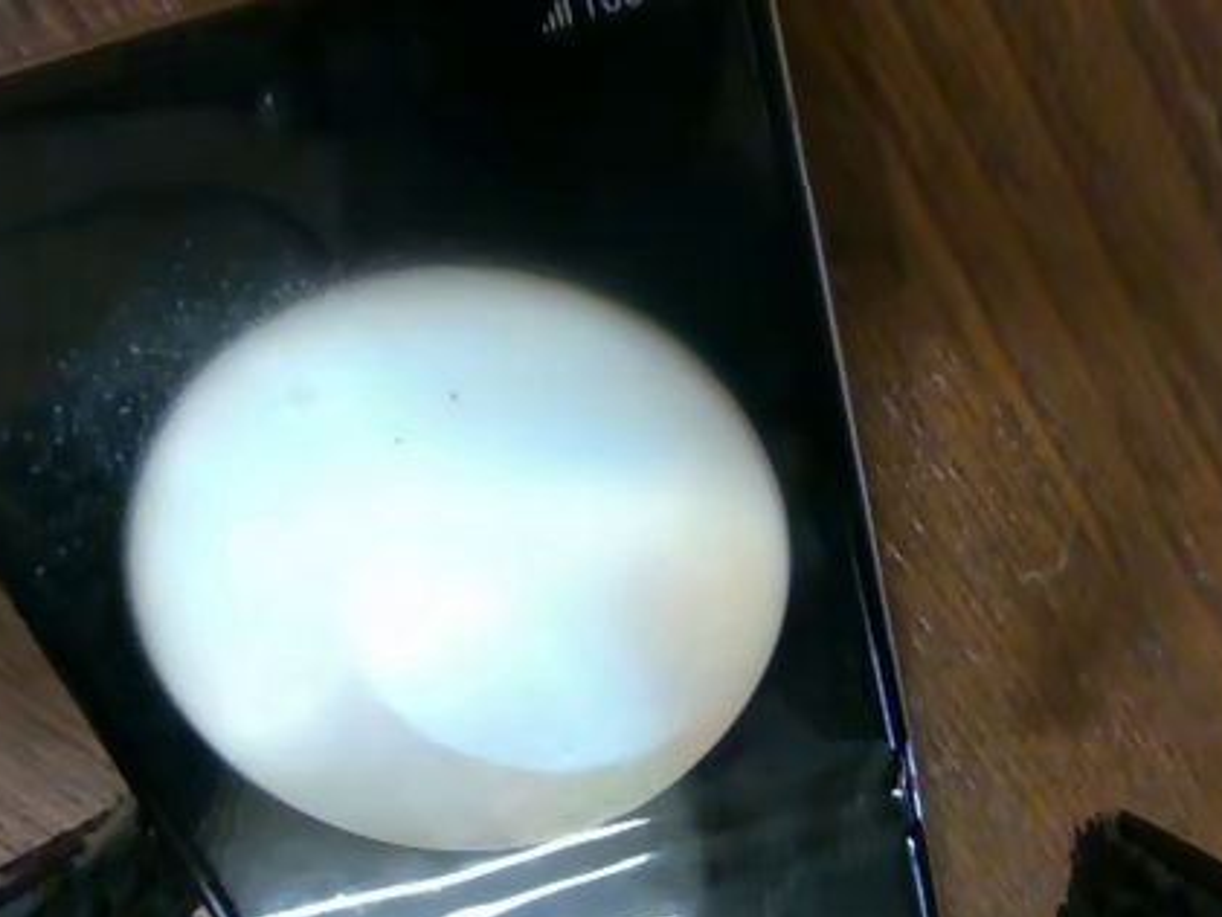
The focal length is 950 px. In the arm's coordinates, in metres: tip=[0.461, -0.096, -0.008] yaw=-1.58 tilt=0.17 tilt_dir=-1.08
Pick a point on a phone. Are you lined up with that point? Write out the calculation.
Phone: at (53, 221)
Spot straight below the gripper: (639, 844)
Gap right in the picture ~ -0.045 m
Gap up in the picture ~ 0.062 m
Picture right, in the arm's axes = (cos(yaw), sin(yaw)) = (cos(-1.58), sin(-1.58)) = (-0.009, -1.000)
Picture up, in the arm's axes = (-sin(yaw), cos(yaw)) = (1.000, -0.009)
Move = gap right * picture right + gap up * picture up = -0.045 * (-0.009, -1.000) + 0.062 * (1.000, -0.009) = (0.062, 0.044) m
Goal = tip + move = (0.461, -0.096) + (0.062, 0.044) = (0.523, -0.052) m
Length of the move = sqrt(0.062**2 + 0.044**2) = 0.076 m
Lined up (within 0.02 m)? 0.076 >= 0.02, so no
